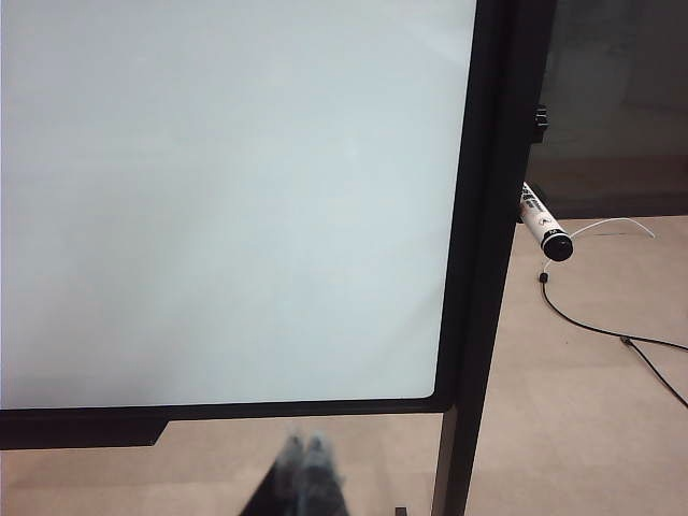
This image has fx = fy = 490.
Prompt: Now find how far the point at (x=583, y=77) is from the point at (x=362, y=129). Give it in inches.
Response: 79.8 inches

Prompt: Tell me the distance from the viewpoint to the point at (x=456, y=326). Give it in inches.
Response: 13.9 inches

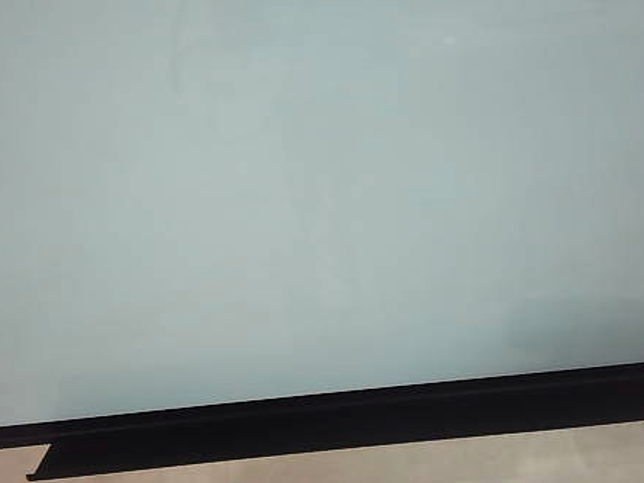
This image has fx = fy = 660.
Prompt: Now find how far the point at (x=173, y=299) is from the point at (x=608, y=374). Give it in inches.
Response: 12.5 inches

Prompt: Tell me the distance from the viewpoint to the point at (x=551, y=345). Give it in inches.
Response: 19.4 inches

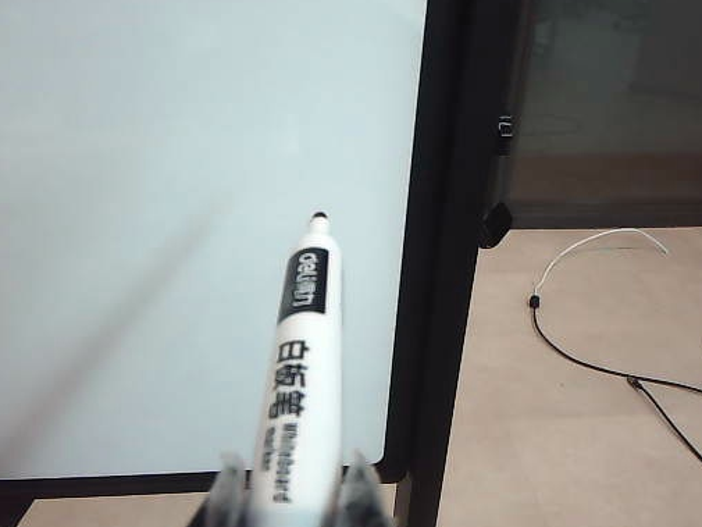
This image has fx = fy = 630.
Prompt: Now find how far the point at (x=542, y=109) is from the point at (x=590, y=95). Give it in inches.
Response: 6.6 inches

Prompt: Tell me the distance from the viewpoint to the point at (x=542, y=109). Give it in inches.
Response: 83.8 inches

